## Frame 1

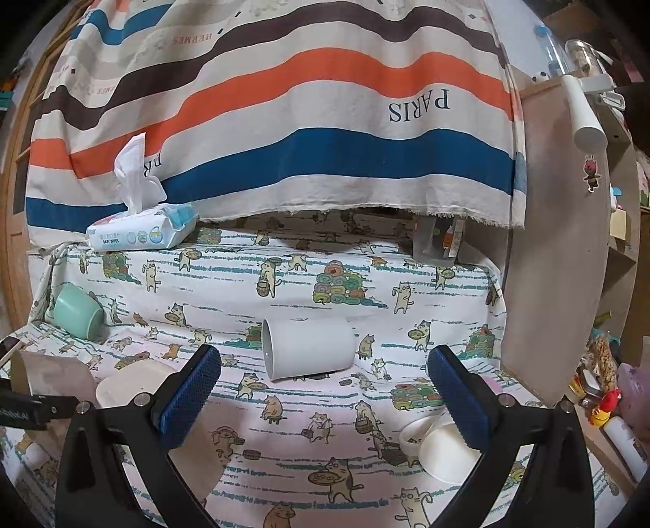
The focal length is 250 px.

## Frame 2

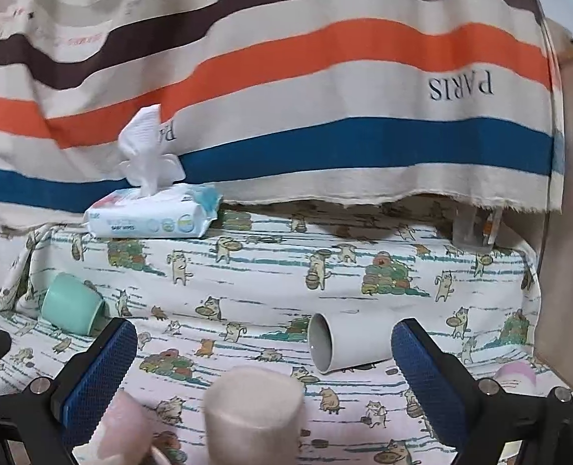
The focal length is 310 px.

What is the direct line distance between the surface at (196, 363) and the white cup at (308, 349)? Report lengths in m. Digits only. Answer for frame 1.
0.210
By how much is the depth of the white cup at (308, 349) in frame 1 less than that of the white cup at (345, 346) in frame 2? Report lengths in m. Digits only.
0.059
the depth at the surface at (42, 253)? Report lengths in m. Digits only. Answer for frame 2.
0.428
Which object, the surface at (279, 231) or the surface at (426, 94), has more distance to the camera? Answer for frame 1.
surface at (279, 231)
